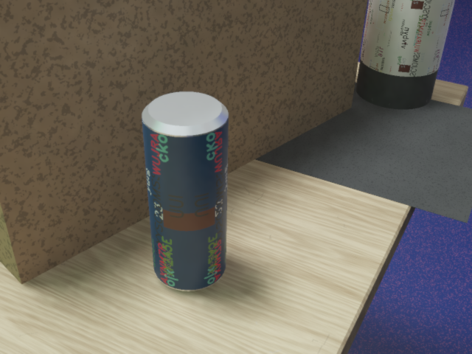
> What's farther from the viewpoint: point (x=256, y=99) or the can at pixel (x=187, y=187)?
Point (x=256, y=99) is further.
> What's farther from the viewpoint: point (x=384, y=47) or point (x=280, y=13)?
Point (x=384, y=47) is further.
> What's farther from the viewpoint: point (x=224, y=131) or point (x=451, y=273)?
Point (x=451, y=273) is further.
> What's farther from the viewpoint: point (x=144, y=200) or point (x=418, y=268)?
Point (x=418, y=268) is further.
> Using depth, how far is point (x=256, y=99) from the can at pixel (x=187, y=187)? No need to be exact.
186mm or so.
